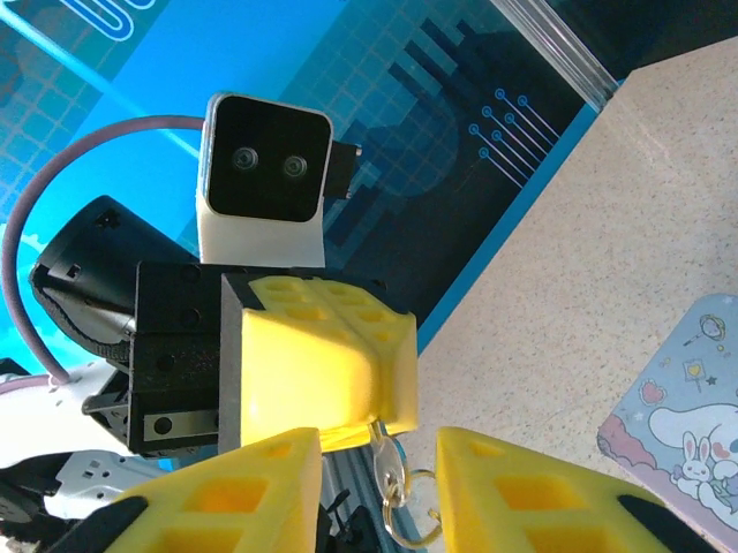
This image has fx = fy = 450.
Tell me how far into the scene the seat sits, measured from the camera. This photo doesn't show any seat.
